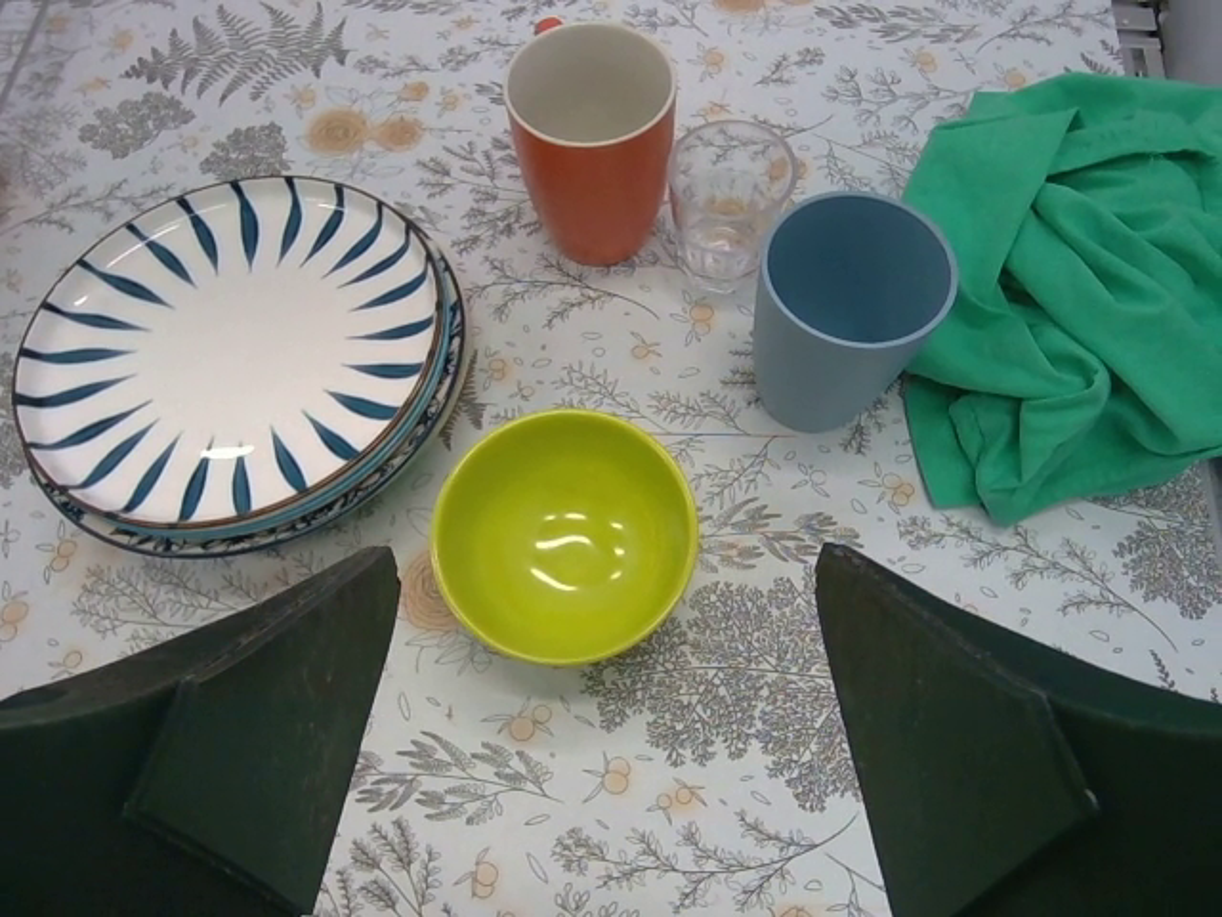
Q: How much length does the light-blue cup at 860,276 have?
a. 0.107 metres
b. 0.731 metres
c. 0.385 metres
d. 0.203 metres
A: a
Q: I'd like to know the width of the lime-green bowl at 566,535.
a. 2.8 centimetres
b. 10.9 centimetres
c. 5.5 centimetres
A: b
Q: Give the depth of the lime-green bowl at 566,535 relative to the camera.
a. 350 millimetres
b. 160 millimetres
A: a
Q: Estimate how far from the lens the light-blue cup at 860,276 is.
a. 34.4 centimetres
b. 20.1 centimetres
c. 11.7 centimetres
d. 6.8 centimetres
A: a
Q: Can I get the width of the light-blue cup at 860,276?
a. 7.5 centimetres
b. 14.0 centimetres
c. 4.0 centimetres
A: a
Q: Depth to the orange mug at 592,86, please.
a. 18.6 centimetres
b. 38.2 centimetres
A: b
